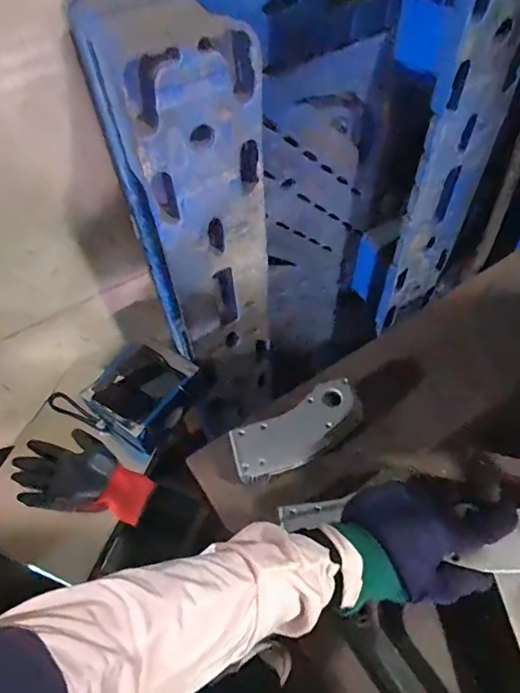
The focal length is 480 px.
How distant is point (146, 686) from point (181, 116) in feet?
1.532

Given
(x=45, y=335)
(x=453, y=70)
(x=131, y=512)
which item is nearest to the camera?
(x=453, y=70)

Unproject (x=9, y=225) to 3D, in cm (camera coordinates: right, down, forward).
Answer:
(-38.9, -18.8, 74.5)

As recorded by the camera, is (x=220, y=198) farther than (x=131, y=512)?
No

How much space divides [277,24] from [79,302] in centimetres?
51.1

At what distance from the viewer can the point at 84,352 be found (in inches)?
35.33

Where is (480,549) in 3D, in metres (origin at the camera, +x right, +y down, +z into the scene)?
(0.205, 0.189, 0.446)

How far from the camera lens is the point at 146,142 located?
472mm

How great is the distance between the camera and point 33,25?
53.8cm

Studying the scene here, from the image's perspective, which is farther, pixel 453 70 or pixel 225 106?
pixel 453 70

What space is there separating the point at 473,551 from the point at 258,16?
613 millimetres

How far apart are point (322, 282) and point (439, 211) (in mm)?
269

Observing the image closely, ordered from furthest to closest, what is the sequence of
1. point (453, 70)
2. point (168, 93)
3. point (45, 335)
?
1. point (45, 335)
2. point (453, 70)
3. point (168, 93)

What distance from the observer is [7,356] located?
2.604 feet

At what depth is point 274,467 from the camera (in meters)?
0.589

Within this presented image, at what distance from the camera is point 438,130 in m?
0.679

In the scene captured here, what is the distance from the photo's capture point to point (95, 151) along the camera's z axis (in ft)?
2.133

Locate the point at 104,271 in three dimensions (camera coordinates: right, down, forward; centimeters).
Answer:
(-26.2, -12.6, 80.8)

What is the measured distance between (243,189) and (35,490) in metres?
0.545

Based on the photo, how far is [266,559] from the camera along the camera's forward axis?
0.366 meters

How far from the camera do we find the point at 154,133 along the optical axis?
0.467 meters

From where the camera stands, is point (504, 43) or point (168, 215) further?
point (504, 43)

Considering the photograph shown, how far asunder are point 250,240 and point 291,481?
0.330m
